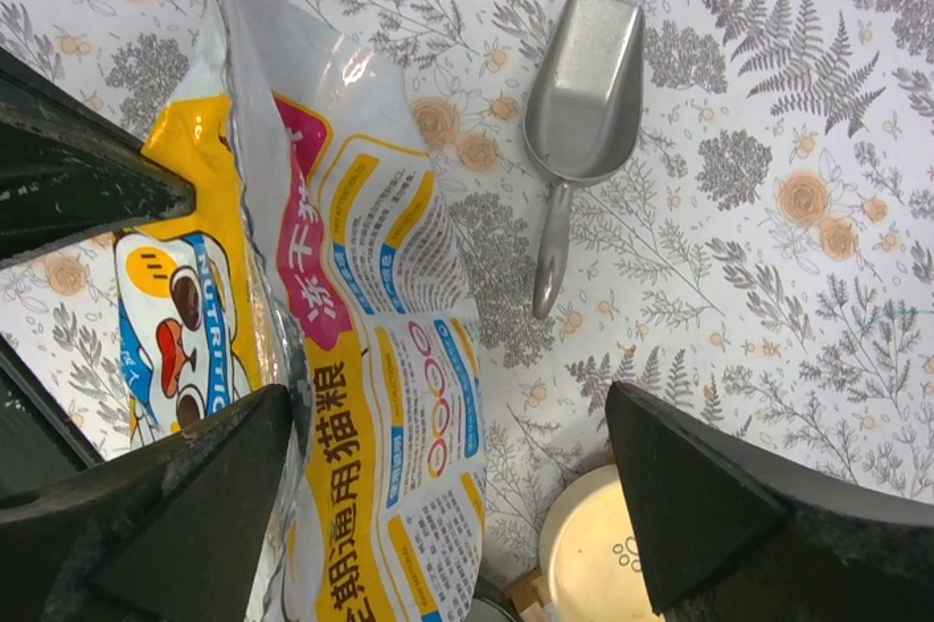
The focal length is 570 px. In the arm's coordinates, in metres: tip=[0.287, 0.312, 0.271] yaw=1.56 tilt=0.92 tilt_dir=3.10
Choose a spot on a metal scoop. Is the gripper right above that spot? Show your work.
Metal scoop: at (584, 102)
Where the gripper would land: (435, 365)
Gap right in the picture ~ 0.110 m
Gap up in the picture ~ 0.195 m
Picture right, in the arm's axes = (cos(yaw), sin(yaw)) = (cos(1.56), sin(1.56)) = (0.011, 1.000)
Picture up, in the arm's axes = (-sin(yaw), cos(yaw)) = (-1.000, 0.011)
Move = gap right * picture right + gap up * picture up = 0.110 * (0.011, 1.000) + 0.195 * (-1.000, 0.011) = (-0.194, 0.112) m
New position = tip + move = (0.287, 0.312) + (-0.194, 0.112) = (0.093, 0.424) m
Length of the move = sqrt((-0.194)**2 + 0.112**2) = 0.224 m
Lined up (within 0.02 m)? 0.224 >= 0.02, so no
